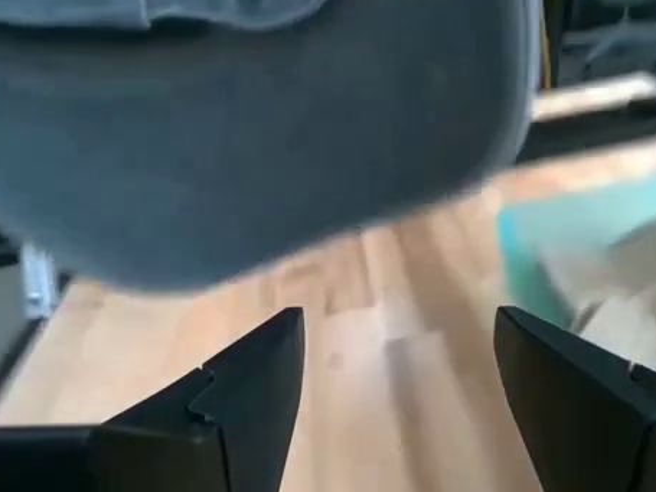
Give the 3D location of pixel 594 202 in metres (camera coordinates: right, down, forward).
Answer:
(0.242, -0.039, 0.408)

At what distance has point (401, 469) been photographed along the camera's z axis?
274 mm

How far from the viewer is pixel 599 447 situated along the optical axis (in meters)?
0.066

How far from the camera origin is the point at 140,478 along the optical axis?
0.042 m

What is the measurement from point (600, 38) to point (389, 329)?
316.7 cm

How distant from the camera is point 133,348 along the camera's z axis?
411 mm

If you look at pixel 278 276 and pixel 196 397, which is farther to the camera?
pixel 278 276

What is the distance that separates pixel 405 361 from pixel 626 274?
0.552 feet

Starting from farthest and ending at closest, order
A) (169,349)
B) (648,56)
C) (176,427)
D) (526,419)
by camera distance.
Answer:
(648,56) > (169,349) > (526,419) > (176,427)

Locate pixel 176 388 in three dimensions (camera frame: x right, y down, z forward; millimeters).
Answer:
(-22, 21, 69)

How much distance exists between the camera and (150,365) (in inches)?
15.31

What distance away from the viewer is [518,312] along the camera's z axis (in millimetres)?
99

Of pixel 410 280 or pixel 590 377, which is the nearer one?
pixel 590 377

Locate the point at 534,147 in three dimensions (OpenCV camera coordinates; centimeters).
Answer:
(24.1, -11.5, 53.1)

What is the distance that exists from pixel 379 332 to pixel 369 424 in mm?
80

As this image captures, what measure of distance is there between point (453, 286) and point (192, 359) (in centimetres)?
22.2

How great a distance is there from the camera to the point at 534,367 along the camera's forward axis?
0.084 m

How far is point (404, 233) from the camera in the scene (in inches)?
18.22

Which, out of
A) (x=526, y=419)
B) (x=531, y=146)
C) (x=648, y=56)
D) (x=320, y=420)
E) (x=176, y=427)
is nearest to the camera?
(x=176, y=427)

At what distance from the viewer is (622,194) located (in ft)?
1.363

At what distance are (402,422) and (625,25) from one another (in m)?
3.306

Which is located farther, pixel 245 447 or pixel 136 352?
pixel 136 352

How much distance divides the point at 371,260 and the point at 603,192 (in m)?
0.227
